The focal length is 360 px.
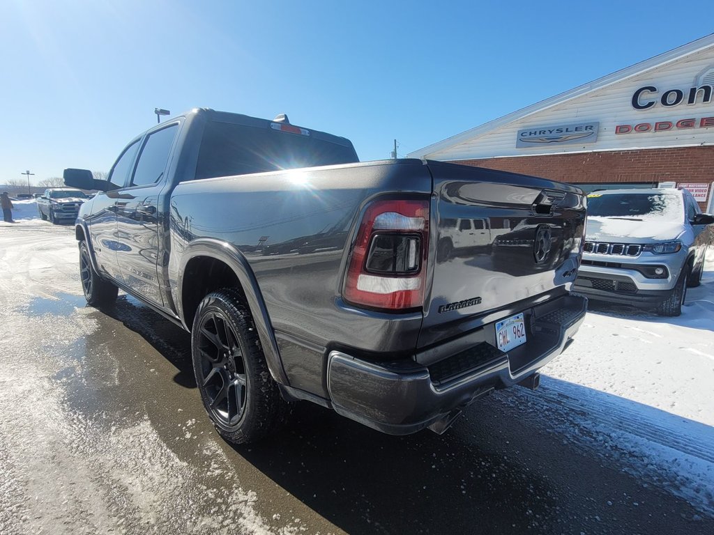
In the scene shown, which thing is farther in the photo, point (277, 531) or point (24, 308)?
point (24, 308)

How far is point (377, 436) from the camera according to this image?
2.34 metres

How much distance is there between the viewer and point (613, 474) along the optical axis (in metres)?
2.02

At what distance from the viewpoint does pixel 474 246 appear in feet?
5.12

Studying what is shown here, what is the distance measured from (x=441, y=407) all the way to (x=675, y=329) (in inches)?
174

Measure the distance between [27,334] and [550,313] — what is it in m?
5.06

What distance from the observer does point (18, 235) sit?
1340cm

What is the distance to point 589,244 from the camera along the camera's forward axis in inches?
192

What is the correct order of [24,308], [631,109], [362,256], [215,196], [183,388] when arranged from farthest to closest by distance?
1. [631,109]
2. [24,308]
3. [183,388]
4. [215,196]
5. [362,256]

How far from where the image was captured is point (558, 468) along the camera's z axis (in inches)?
81.1

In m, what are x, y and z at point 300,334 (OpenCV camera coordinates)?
(-0.25, 0.30, 1.61)

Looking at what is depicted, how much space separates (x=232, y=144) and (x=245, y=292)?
158cm

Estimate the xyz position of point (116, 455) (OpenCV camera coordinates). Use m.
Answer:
(-1.37, 1.07, 2.08)

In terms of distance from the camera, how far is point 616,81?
37.8 ft

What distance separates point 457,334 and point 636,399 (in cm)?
216

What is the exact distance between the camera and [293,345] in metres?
1.65

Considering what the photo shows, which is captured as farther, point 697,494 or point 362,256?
point 697,494

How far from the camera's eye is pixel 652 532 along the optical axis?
1663 millimetres

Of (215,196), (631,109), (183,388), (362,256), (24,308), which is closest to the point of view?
(362,256)

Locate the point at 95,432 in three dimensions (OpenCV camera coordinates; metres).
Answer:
(-1.64, 1.03, 2.29)

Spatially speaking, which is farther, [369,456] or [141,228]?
[141,228]

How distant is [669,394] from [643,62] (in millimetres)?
12593

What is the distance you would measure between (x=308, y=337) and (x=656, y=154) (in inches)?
550
